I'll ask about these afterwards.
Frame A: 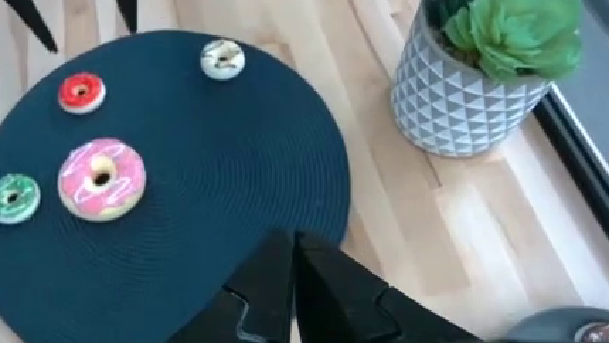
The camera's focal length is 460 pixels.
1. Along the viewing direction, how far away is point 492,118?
around 418 millimetres
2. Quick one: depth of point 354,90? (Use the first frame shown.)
around 519 millimetres
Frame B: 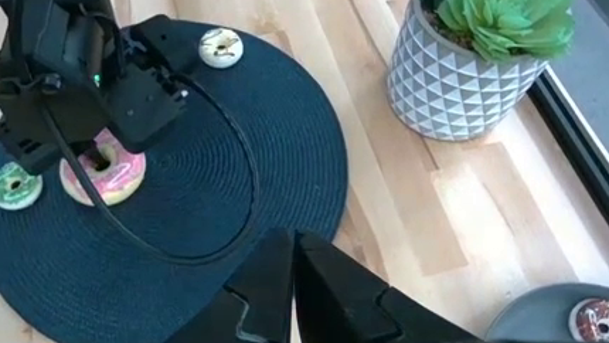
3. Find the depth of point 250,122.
around 485 millimetres
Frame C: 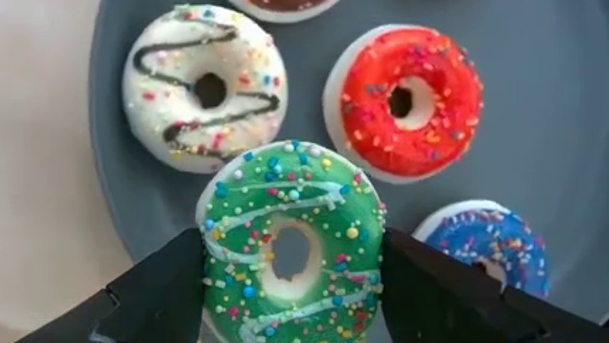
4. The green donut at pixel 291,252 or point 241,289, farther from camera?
the green donut at pixel 291,252
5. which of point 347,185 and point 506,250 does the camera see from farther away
point 506,250
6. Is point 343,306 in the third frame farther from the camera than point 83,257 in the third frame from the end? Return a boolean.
false
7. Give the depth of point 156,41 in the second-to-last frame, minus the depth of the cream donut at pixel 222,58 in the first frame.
-100 millimetres
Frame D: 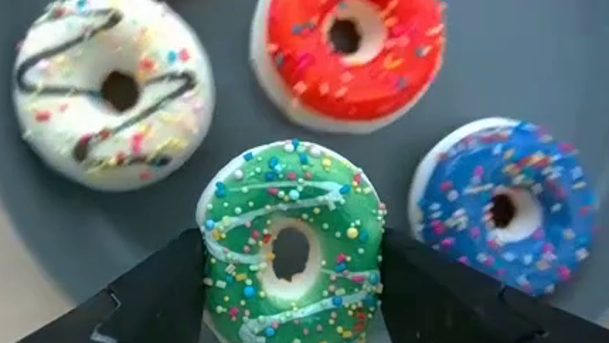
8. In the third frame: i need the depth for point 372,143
around 143 millimetres
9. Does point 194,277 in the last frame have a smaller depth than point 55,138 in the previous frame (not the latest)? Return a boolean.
true
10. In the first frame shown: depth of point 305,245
around 94 millimetres
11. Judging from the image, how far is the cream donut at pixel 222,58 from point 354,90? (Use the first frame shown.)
around 149 millimetres
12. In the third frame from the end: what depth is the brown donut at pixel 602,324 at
around 397 millimetres
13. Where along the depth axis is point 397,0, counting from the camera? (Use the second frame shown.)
around 579 millimetres
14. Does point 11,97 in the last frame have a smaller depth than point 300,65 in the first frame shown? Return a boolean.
true
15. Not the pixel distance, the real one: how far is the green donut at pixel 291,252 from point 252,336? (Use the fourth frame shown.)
around 34 millimetres
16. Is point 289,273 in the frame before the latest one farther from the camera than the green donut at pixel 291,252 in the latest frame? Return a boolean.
true
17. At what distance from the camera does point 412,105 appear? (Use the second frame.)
around 466 millimetres
